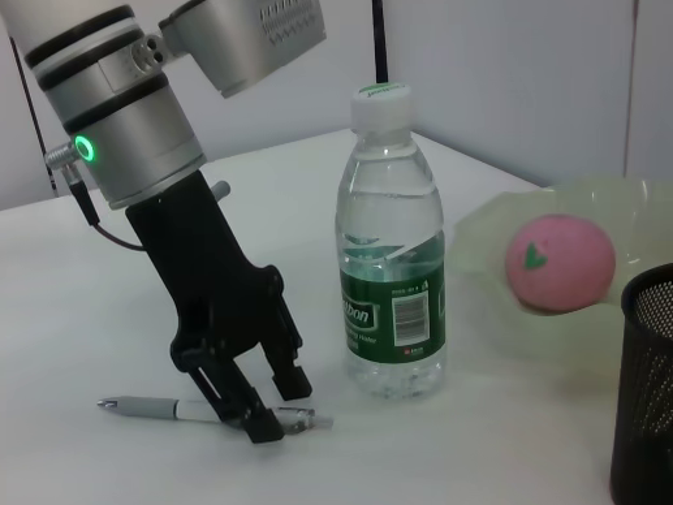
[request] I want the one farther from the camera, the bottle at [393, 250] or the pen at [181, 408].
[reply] The pen, it's more distant.
